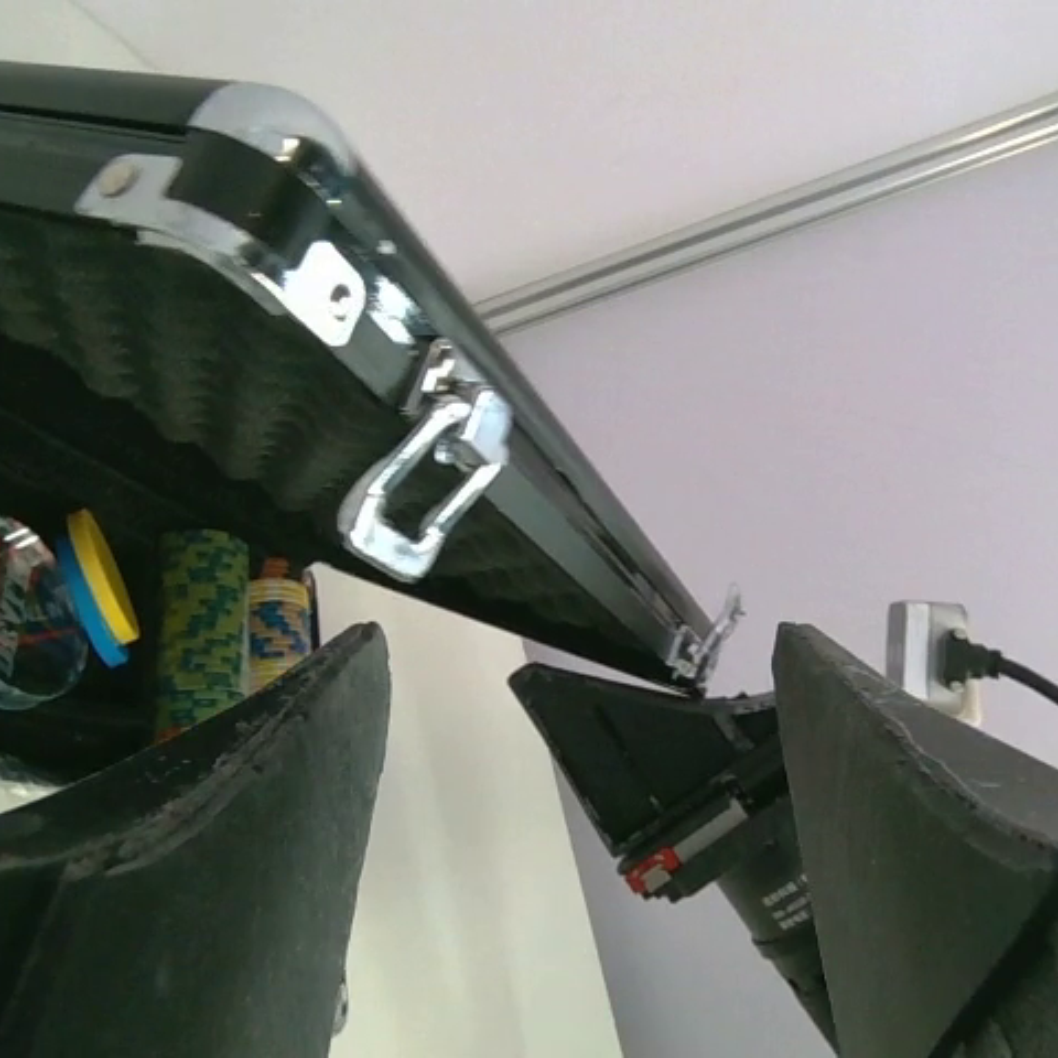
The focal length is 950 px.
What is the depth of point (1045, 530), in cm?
78.7
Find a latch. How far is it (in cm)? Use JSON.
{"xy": [459, 408], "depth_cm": 15.1}
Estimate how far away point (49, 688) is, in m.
0.286
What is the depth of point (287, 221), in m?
0.122
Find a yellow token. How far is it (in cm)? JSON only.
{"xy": [82, 530], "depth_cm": 31.7}
